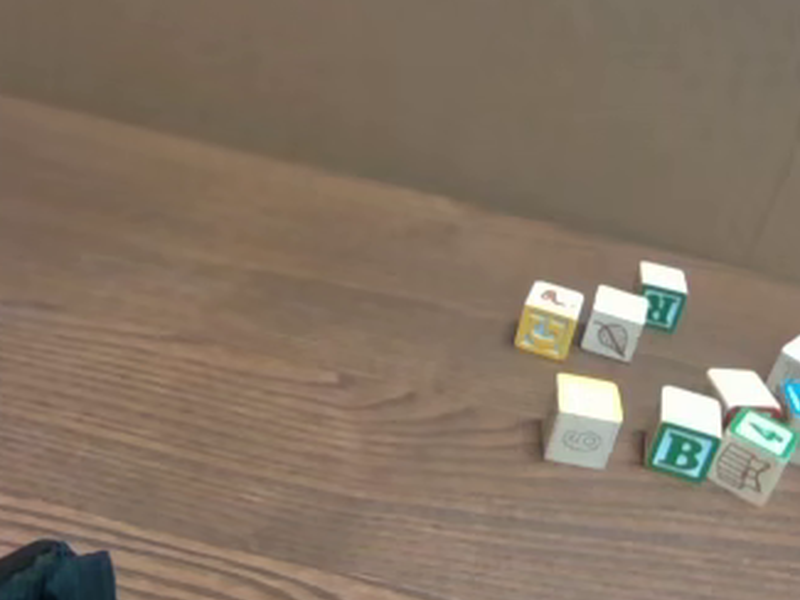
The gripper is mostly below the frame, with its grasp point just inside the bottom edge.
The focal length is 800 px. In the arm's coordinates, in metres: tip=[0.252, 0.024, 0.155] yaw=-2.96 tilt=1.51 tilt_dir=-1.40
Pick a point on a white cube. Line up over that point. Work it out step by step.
White cube: pixel (587, 416)
Where the gripper would land: below the picture
Gap right in the picture ~ 0.080 m
Gap up in the picture ~ 0.227 m
Picture right, in the arm's axes = (cos(yaw), sin(yaw)) = (cos(-2.96), sin(-2.96)) = (-0.984, -0.181)
Picture up, in the arm's axes = (-sin(yaw), cos(yaw)) = (0.181, -0.984)
Move = gap right * picture right + gap up * picture up = 0.080 * (-0.984, -0.181) + 0.227 * (0.181, -0.984) = (-0.038, -0.238) m
Goal = tip + move = (0.252, 0.024) + (-0.038, -0.238) = (0.214, -0.214) m
Distance to move = sqrt((-0.038)**2 + (-0.238)**2) = 0.241 m
Lined up before moving (within 0.02 m)? 0.241 >= 0.02, so no
